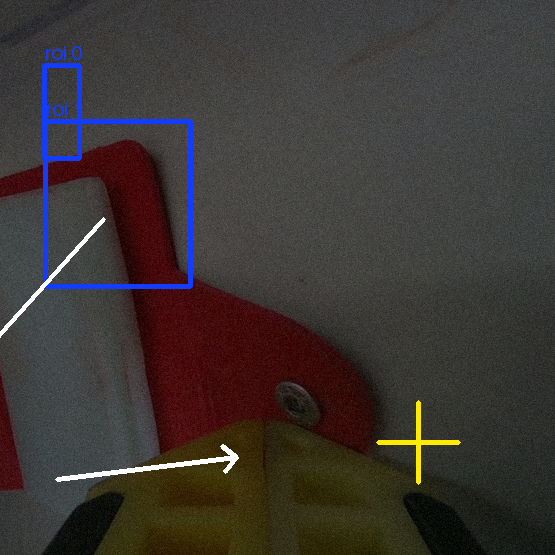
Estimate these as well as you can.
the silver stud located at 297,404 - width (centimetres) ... 1.0
